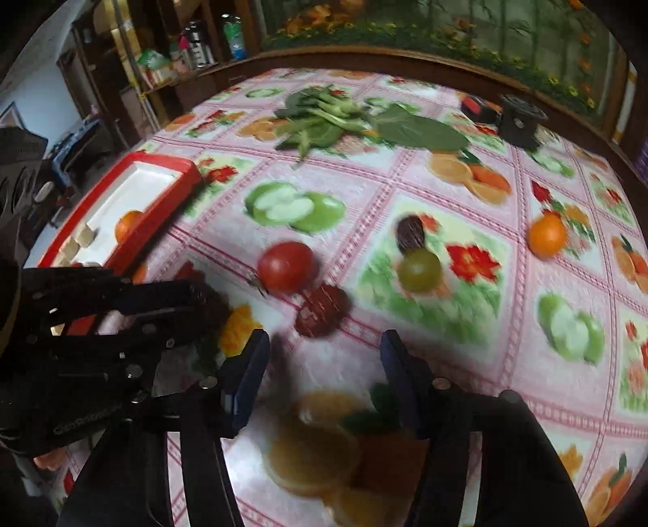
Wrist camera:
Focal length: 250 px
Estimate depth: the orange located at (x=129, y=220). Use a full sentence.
From where the picture was taken, the orange located at (x=129, y=220) is about 0.163 m away.
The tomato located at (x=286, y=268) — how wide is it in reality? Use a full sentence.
From the image, the width of the tomato located at (x=286, y=268) is estimated at 0.031 m.
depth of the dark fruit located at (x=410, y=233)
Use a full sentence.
The dark fruit located at (x=410, y=233) lies at roughly 0.143 m from the camera.
